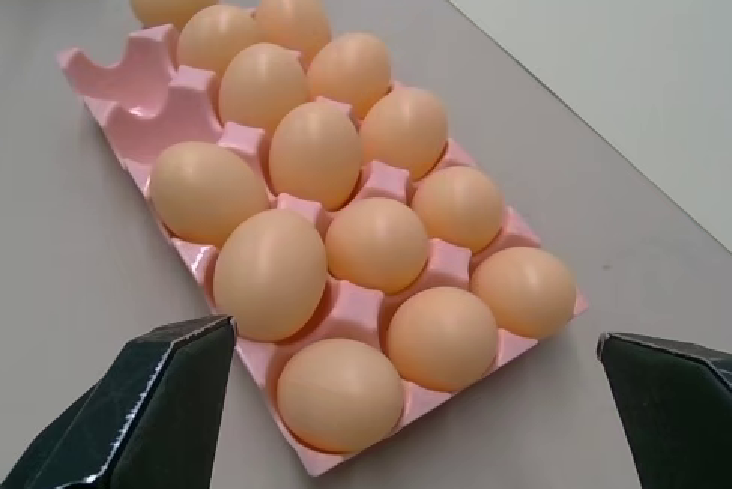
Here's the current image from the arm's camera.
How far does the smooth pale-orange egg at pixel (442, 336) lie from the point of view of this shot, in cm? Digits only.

20.8

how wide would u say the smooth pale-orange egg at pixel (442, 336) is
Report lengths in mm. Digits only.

39

